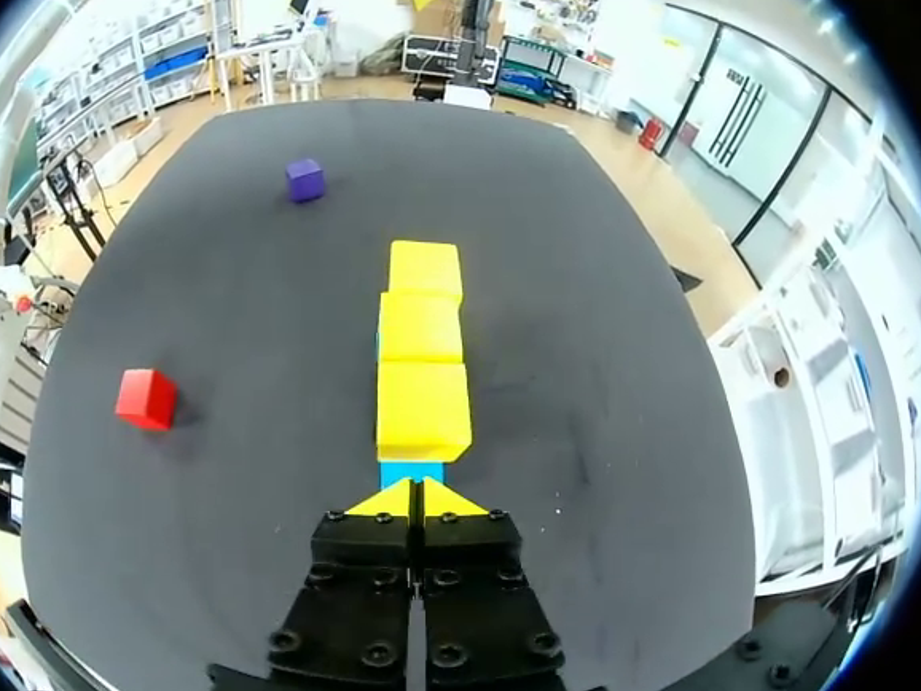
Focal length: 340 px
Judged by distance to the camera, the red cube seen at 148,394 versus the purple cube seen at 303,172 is closer.
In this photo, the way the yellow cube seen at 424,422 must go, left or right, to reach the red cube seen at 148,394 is left.
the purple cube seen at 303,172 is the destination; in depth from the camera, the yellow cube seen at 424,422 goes farther
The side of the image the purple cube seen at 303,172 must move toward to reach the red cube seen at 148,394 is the left.
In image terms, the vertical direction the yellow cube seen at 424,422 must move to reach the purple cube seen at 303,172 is up.
